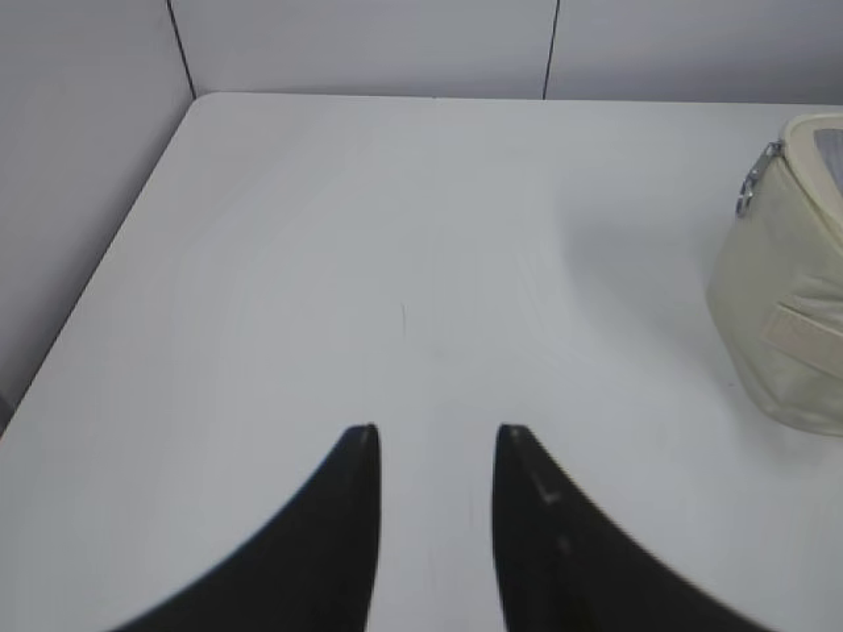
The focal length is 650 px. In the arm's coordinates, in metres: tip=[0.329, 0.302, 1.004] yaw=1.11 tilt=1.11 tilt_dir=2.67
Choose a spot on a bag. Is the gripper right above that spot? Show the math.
Bag: at (790, 331)
Where the gripper would land: below the image
Offset right in the image ≈ 0.207 m
Offset up in the image ≈ 0.180 m
Image right, in the arm's axes = (cos(yaw), sin(yaw)) = (cos(1.11), sin(1.11)) = (0.445, 0.896)
Image up, in the arm's axes = (-sin(yaw), cos(yaw)) = (-0.896, 0.445)
Move = offset right × image right + offset up × image up = 0.207 × (0.445, 0.896) + 0.180 × (-0.896, 0.445) = (-0.069, 0.266) m
Goal = tip + move = (0.329, 0.302) + (-0.069, 0.266) = (0.260, 0.568) m
Distance to move = √((-0.069)² + 0.266²) = 0.275 m
Lined up (within 0.02 m)? 0.275 ≥ 0.02, so no
